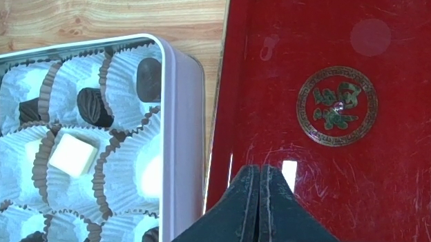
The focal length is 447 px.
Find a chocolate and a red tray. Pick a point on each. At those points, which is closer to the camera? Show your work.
Chocolate: at (72, 154), depth ≈ 34.6 cm
Red tray: at (362, 6), depth ≈ 30.7 cm
Depths: 30.7 < 34.6
Answer: red tray
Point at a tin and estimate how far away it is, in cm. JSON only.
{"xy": [183, 140], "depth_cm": 30.7}
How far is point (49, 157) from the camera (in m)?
0.35
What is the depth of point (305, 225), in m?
0.09
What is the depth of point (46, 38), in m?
0.40
